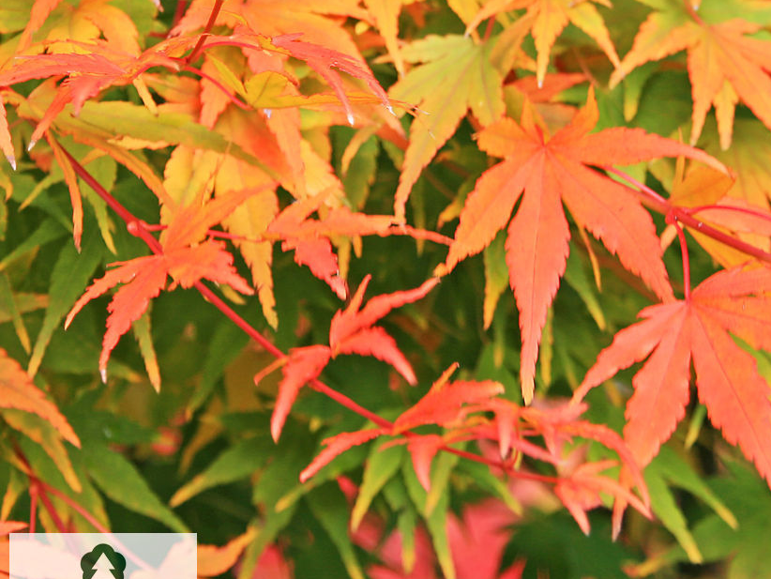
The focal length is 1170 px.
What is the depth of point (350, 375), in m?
0.37
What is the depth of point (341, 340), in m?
0.28
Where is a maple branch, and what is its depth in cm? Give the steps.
Pixel: (271, 346)
Opposite edges: (65, 150), (559, 481)
Span in pixels = √((559 − 65)² + (481 − 150)²) = 595 px
Actual span ≈ 14.1 cm
Depth = focal length × actual span ÷ span in pixels = 1170 × 14.1 ÷ 595 = 27.7 cm
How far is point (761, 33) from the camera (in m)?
0.32
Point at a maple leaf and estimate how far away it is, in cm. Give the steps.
Pixel: (547, 201)
Opposite edges: (521, 385), (610, 129)
Span in pixels = √((610 − 521)² + (385 − 129)²) = 271 px
Actual span ≈ 6.4 cm
Depth = focal length × actual span ÷ span in pixels = 1170 × 6.4 ÷ 271 = 27.6 cm
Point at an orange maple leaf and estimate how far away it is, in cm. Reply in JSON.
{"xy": [724, 364], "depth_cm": 26.1}
